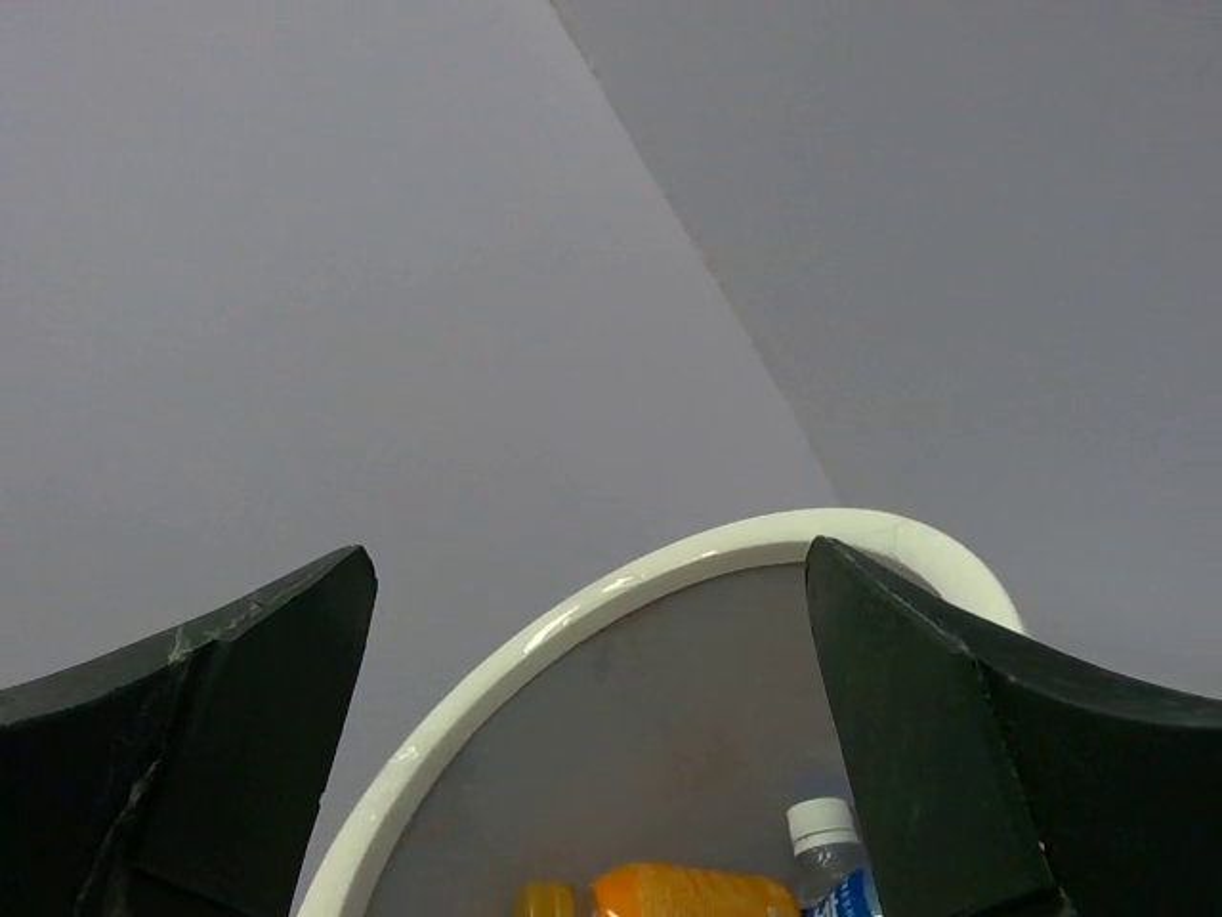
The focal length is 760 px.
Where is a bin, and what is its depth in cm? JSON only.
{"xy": [652, 725], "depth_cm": 35.7}
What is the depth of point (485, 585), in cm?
47.8
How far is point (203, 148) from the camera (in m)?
0.41
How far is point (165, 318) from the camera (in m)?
0.40
